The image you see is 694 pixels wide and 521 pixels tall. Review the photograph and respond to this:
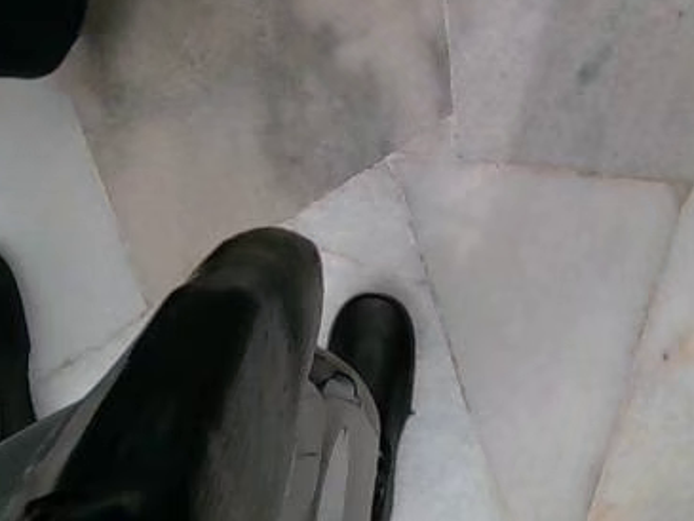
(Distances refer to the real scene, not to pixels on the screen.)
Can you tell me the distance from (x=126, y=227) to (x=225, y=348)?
1.919 feet

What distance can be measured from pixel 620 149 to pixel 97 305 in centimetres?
43.4

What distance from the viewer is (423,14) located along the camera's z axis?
1.920 feet

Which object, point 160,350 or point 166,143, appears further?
point 166,143

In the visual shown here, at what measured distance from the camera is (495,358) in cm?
61.5

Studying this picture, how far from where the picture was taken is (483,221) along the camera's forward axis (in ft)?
1.98

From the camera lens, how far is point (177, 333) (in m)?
0.07

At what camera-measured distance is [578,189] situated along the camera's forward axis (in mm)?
592

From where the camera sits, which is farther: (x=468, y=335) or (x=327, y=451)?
(x=468, y=335)

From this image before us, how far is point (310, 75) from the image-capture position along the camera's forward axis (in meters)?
0.60

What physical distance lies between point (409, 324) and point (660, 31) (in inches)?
12.05

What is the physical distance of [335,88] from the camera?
60.1cm

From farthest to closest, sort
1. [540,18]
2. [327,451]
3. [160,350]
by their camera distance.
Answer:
[540,18]
[327,451]
[160,350]

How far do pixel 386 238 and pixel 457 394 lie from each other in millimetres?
137

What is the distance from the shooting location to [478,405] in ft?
2.04

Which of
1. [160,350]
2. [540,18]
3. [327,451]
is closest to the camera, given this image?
[160,350]

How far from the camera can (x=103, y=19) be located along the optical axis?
1.998 feet

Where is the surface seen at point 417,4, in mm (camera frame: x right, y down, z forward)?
(55, -201, 585)

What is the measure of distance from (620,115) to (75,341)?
470 millimetres

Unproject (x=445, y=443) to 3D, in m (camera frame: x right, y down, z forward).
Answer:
(0.080, 0.145, 0.627)

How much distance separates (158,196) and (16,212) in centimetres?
11.2

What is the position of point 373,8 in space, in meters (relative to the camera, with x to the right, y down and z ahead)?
(0.020, -0.198, 0.588)
